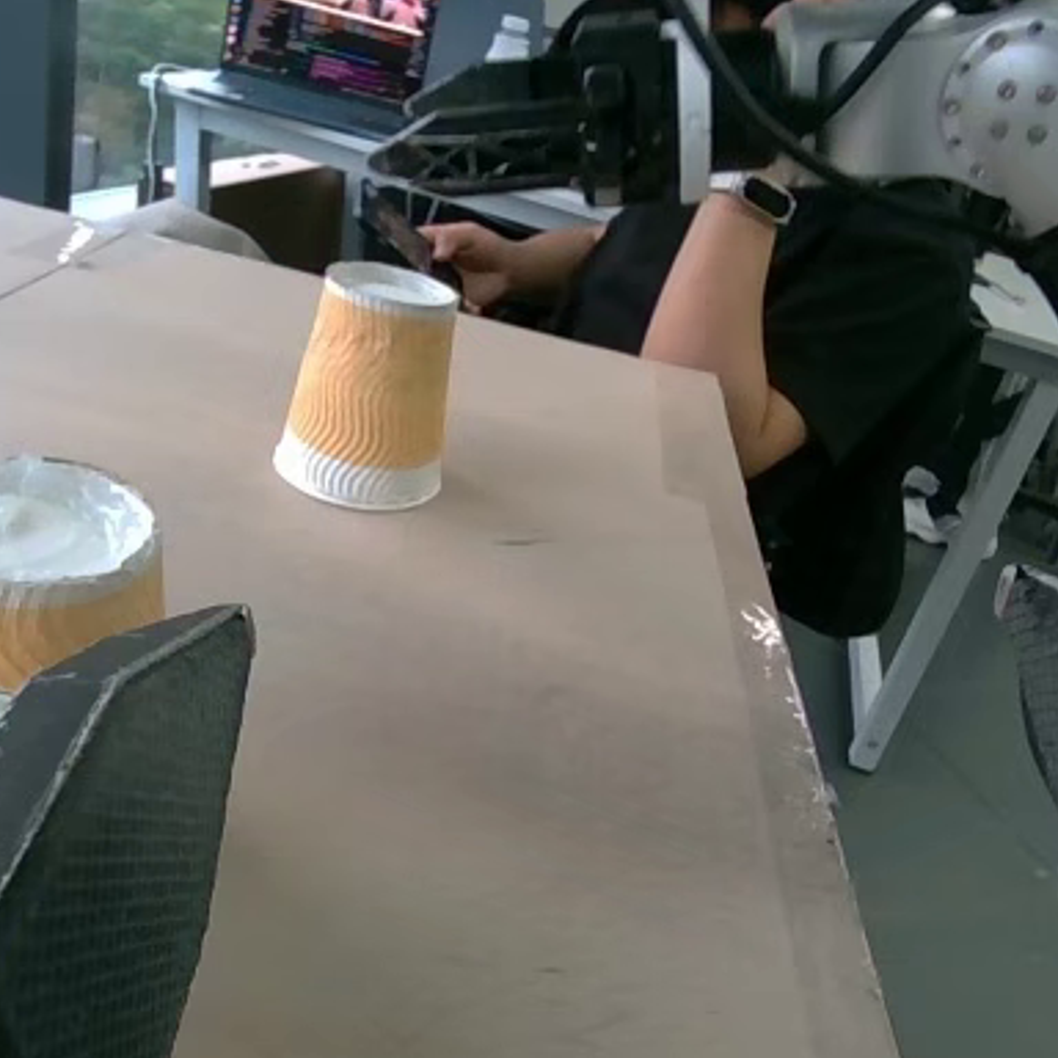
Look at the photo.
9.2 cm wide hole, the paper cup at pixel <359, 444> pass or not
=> yes
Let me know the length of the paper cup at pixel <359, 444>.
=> That's around 9.6 cm.
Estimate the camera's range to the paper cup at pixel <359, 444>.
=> About 42.5 cm.
